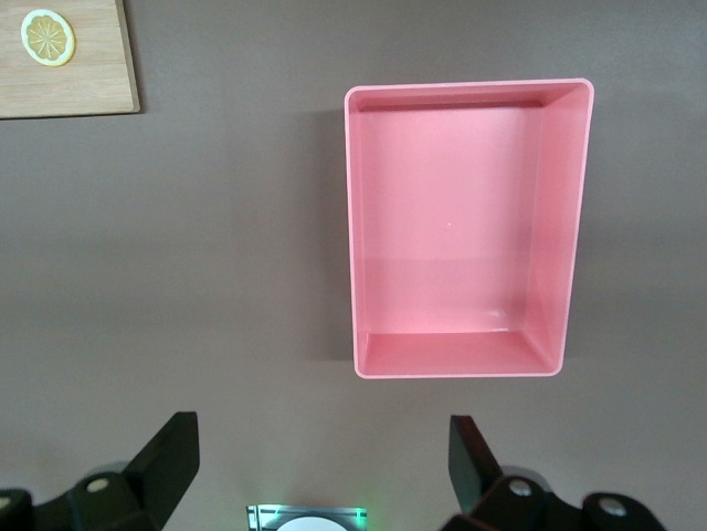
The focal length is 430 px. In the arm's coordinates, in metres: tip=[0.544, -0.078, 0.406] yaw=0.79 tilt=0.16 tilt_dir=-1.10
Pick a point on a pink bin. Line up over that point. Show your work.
Pink bin: pixel (467, 170)
Going straight down, the gripper lands at: (358, 241)
Offset right in the picture ~ 0.133 m
Offset up in the picture ~ 0.076 m
Picture right, in the arm's axes = (cos(yaw), sin(yaw)) = (cos(0.79), sin(0.79)) = (0.704, 0.710)
Picture up, in the arm's axes = (-sin(yaw), cos(yaw)) = (-0.710, 0.704)
Move = offset right * picture right + offset up * picture up = 0.133 * (0.704, 0.710) + 0.076 * (-0.710, 0.704) = (0.040, 0.148) m
Goal = tip + move = (0.544, -0.078) + (0.040, 0.148) = (0.584, 0.070) m
Length of the move = sqrt(0.040**2 + 0.148**2) = 0.153 m
Lined up already (within 0.02 m)? 0.153 >= 0.02, so no
